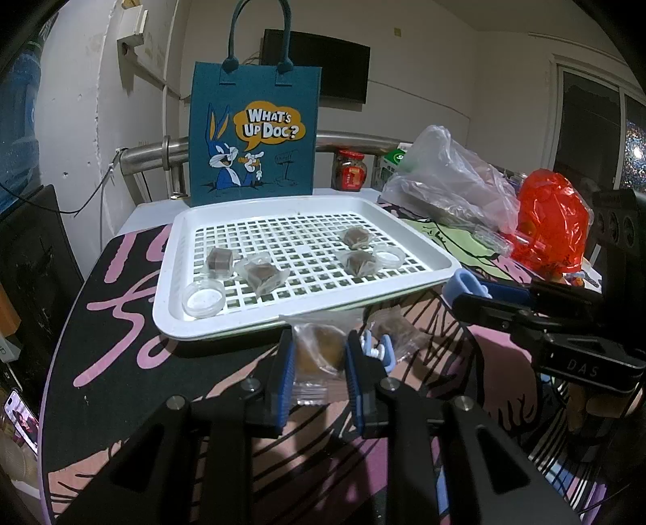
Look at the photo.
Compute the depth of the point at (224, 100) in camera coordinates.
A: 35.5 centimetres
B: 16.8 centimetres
A
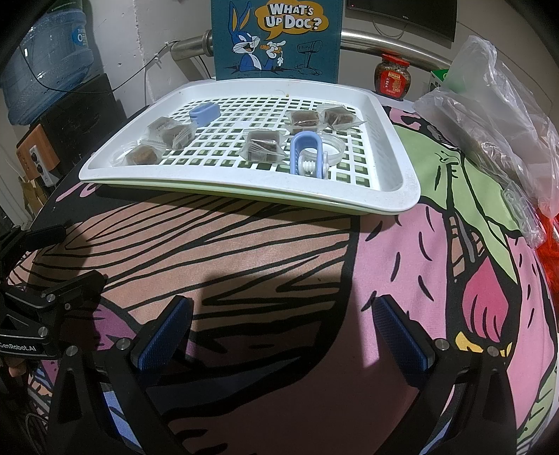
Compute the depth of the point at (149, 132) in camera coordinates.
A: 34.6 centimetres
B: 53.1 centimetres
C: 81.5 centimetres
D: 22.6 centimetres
D
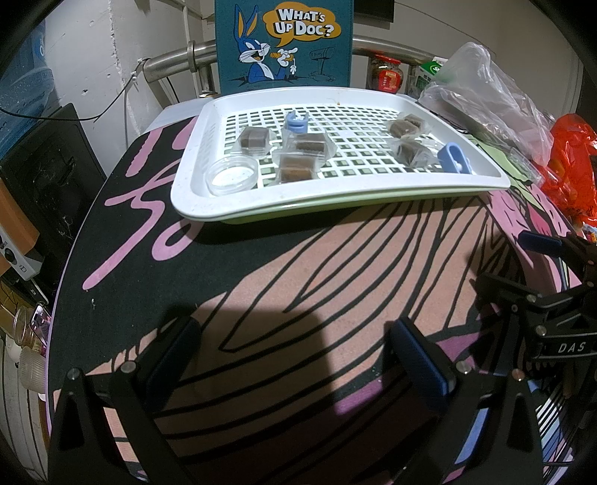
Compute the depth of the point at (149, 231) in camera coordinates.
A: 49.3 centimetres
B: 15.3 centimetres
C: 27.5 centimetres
B
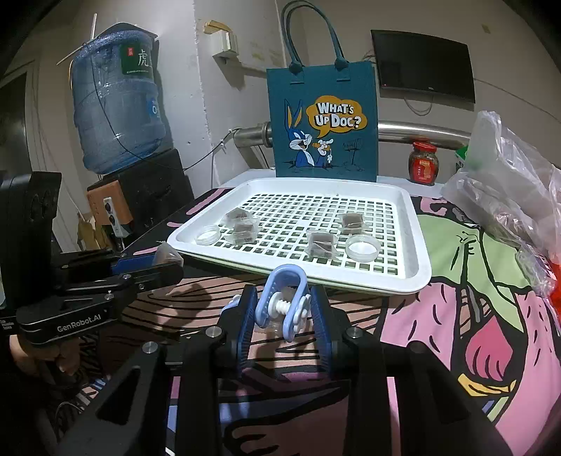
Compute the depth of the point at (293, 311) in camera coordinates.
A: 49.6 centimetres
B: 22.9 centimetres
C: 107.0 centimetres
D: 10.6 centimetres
D
